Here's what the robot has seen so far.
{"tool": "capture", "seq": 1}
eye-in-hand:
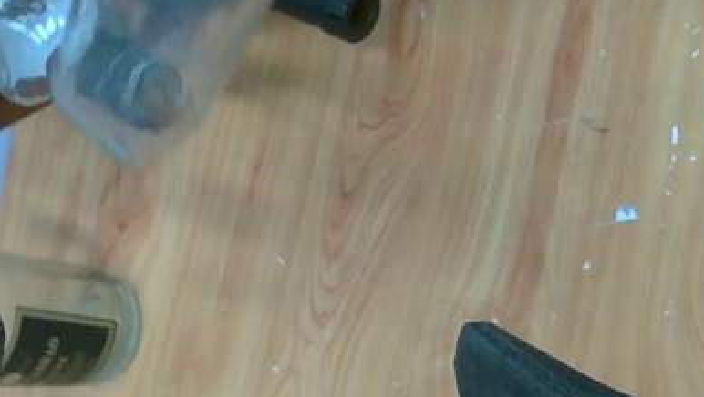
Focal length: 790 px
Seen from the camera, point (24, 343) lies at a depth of 43 centimeters.
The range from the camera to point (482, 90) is 43 centimeters.
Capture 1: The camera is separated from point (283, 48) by 50 centimeters.
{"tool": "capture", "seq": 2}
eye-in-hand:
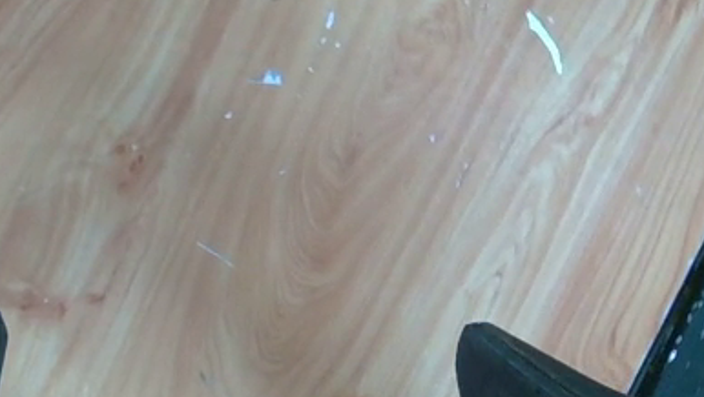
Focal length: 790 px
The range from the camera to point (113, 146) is 40 centimeters.
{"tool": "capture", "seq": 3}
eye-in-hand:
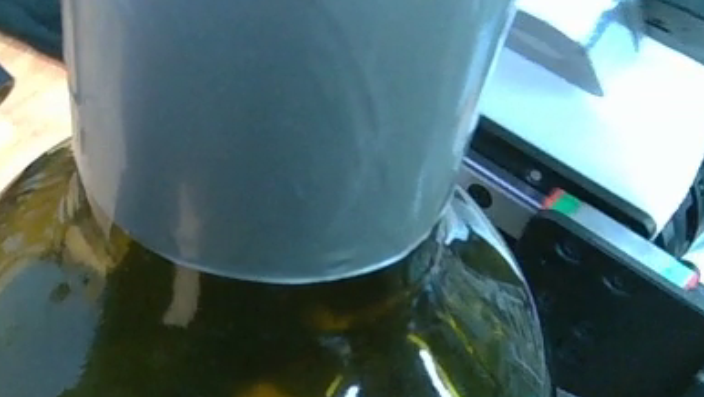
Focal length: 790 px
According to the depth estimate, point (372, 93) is 6 centimeters from the camera.
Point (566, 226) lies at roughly 16 centimeters from the camera.
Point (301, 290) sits 7 centimeters from the camera.
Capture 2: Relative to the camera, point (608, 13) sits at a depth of 41 centimeters.
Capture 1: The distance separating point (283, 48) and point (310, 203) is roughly 10 centimeters.
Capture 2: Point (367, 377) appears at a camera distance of 40 centimeters.
